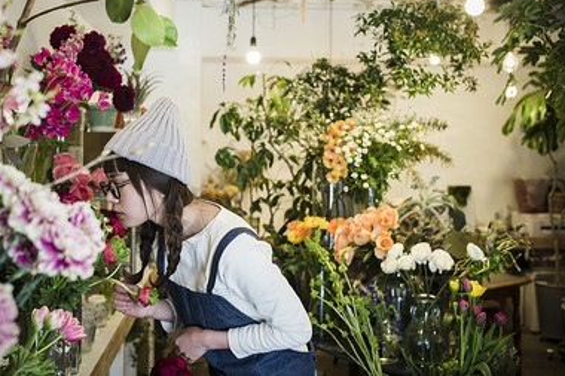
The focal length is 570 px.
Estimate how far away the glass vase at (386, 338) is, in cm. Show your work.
Endpoints: (385, 319), (392, 363)
Physical span ≈ 14.7 cm
Span in the image = √((392 - 385)² + (363 - 319)²) = 45 px
Distance = focal length × physical span / span in the image = 570 × 14.7 / 45 = 186.2 cm
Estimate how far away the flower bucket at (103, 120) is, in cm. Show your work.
Endpoints: (86, 118), (116, 118)
Physical span ≈ 11.9 cm
Span in the image = 116 - 86 = 30 px
Distance = focal length × physical span / span in the image = 570 × 11.9 / 30 = 226.1 cm
